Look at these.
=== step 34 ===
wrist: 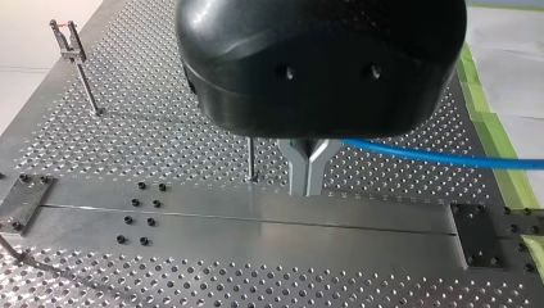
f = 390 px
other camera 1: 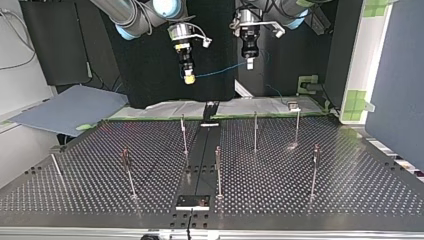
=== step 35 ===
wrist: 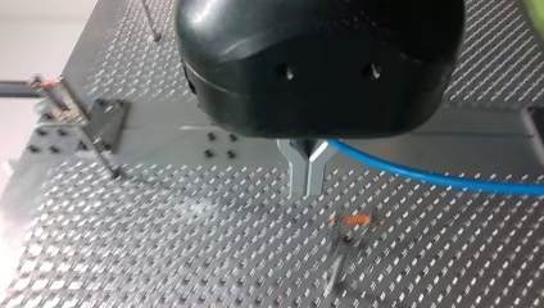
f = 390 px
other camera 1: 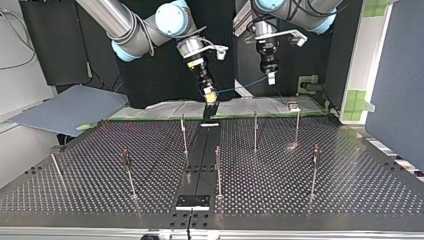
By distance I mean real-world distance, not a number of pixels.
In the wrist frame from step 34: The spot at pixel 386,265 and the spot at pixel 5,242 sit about 46.6 cm from each other.
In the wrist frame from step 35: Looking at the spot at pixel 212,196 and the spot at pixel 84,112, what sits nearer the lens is the spot at pixel 84,112.
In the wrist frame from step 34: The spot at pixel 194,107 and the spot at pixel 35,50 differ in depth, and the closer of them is the spot at pixel 194,107.
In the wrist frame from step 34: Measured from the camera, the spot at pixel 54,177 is 57.9 cm away.
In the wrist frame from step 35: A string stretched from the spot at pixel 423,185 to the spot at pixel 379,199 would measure 6.2 cm.
